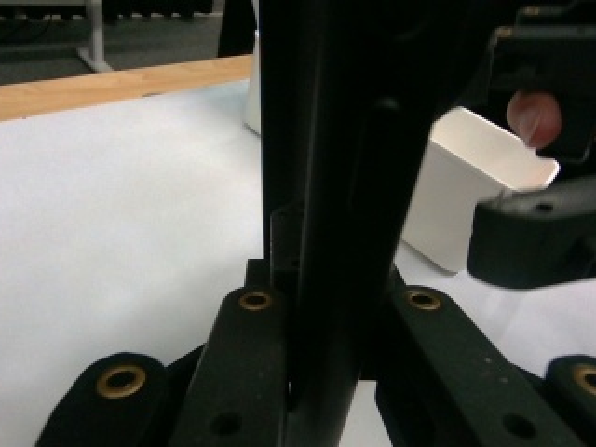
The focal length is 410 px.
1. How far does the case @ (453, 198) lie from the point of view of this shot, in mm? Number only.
306
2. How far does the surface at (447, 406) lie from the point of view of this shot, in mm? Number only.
55
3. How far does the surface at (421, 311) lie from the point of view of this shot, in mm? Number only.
73
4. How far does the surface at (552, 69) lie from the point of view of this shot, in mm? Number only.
139
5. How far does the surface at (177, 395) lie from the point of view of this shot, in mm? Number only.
63
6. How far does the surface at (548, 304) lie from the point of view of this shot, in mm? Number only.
351
